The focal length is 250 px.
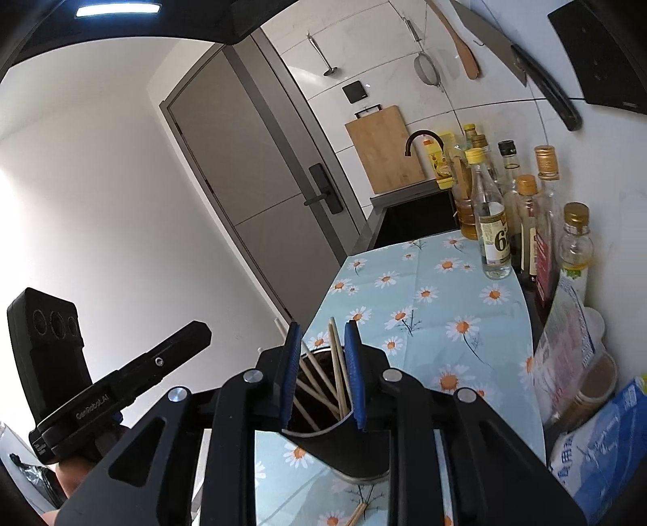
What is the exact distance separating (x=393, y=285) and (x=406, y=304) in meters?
0.09

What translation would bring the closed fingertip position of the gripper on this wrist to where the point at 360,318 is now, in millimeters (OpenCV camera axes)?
(85, 72, 395)

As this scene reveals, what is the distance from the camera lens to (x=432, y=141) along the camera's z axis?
2.853ft

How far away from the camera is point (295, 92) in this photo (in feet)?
3.24

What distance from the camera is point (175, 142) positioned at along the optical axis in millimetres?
1348

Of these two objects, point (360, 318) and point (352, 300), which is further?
point (352, 300)

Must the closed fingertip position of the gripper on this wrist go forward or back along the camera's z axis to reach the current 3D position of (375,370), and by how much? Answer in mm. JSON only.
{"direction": "back", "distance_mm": 43}

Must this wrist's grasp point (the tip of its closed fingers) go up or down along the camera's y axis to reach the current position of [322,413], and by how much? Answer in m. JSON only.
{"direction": "down", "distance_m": 0.125}

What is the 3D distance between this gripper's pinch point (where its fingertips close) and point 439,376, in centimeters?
28.2

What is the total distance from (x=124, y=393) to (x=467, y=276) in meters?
0.56

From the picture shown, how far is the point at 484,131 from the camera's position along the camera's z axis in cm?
51.4

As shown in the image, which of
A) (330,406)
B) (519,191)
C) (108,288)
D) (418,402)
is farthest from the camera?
(108,288)

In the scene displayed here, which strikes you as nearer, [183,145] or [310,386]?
[310,386]

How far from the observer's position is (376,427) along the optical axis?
0.07 meters

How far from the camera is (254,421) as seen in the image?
6.8cm

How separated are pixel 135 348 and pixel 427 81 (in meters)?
1.84

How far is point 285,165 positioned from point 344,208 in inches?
15.81

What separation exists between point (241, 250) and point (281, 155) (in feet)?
2.50

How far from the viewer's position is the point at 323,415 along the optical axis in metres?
0.24

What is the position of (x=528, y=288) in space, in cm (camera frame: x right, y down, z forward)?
(36.7, 3.5, 32.4)

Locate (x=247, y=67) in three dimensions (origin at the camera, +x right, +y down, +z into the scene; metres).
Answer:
(-0.396, -1.076, 0.964)

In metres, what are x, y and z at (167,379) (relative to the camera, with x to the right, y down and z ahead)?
(-0.862, 0.624, 1.099)

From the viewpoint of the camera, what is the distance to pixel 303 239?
149.7cm

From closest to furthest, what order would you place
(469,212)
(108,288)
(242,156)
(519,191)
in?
(519,191)
(469,212)
(108,288)
(242,156)

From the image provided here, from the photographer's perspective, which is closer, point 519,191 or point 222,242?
point 519,191

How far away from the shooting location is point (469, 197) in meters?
0.49

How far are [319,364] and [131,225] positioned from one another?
1.41m
